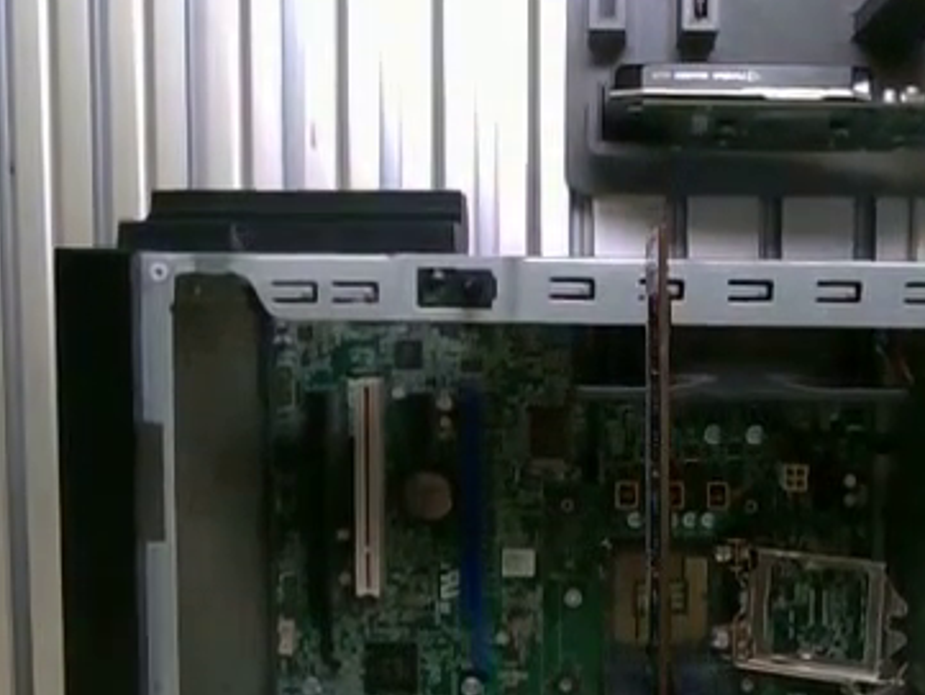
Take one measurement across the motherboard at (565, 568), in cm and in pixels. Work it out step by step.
Actual size ≈ 24.0 cm
Edges: (274, 570), (878, 566)
Size in the image = sqrt((878 - 274)^2 + (570 - 566)^2) = 604 px
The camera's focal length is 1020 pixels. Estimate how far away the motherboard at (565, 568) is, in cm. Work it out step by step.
Depth = focal length * actual size / size in the image = 1020 * 24.0 / 604 = 40.5 cm
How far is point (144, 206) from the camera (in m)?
0.414
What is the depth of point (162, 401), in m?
0.256
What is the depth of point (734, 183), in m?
0.414
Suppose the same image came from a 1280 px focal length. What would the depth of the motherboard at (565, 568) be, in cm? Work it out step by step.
Depth = focal length * actual size / size in the image = 1280 * 24.0 / 604 = 50.9 cm
